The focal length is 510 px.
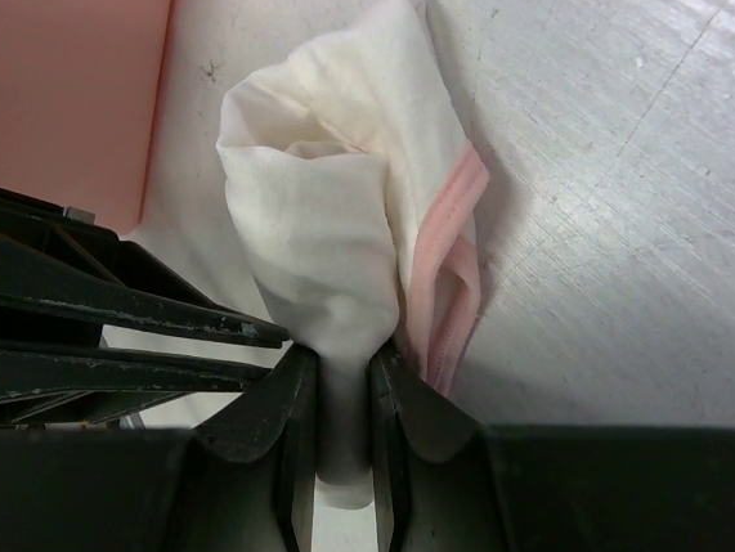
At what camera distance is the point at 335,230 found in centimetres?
11.4

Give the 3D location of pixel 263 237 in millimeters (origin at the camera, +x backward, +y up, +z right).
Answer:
(-114, 9, -24)

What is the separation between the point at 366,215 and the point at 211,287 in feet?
0.454

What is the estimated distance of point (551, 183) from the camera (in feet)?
0.331

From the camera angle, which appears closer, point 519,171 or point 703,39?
point 703,39

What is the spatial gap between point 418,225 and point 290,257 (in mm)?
30

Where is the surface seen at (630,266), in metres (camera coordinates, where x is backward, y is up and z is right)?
(-0.094, 0.002, 0.048)

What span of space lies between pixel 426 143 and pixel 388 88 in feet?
0.049

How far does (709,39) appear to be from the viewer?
0.077 meters

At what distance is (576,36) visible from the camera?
3.58 inches

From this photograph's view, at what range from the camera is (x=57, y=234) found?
0.137m

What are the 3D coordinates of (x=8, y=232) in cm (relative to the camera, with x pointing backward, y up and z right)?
(-13.2, 1.2, -9.7)

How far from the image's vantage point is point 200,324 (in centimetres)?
10.7

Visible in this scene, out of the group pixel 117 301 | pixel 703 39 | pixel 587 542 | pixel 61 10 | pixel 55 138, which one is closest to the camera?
pixel 587 542

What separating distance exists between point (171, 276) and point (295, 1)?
0.086 m

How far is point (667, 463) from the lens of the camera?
0.107 feet

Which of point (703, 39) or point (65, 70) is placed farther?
point (65, 70)

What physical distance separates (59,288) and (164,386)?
0.097 ft

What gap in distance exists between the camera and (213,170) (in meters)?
0.205

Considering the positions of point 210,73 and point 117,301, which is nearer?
point 117,301

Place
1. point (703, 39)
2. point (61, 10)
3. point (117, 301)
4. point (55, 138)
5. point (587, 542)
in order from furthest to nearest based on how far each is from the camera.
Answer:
point (55, 138) > point (61, 10) > point (117, 301) > point (703, 39) > point (587, 542)

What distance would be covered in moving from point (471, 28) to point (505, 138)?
0.024 metres

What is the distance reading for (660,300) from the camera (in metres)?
0.091
